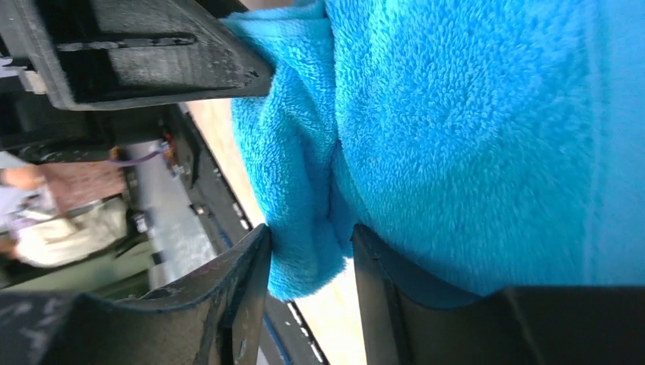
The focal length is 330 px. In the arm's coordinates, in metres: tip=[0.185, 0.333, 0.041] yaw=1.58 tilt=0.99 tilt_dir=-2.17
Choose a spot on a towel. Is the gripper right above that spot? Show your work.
Towel: pixel (304, 190)
Spot straight below the gripper: (314, 229)
Error right in the image: about 0.003 m
Error up in the image: about 0.022 m
Image right, in the arm's axes = (cos(yaw), sin(yaw)) = (cos(1.58), sin(1.58)) = (-0.009, 1.000)
Image up, in the arm's axes = (-sin(yaw), cos(yaw)) = (-1.000, -0.009)
Move = error right * image right + error up * image up = 0.003 * (-0.009, 1.000) + 0.022 * (-1.000, -0.009) = (-0.022, 0.003) m
Target = tip + move = (0.185, 0.333) + (-0.022, 0.003) = (0.163, 0.336) m
Distance to move = sqrt((-0.022)^2 + 0.003^2) = 0.022 m
Lined up (within 0.02 m)? 0.022 >= 0.02, so no
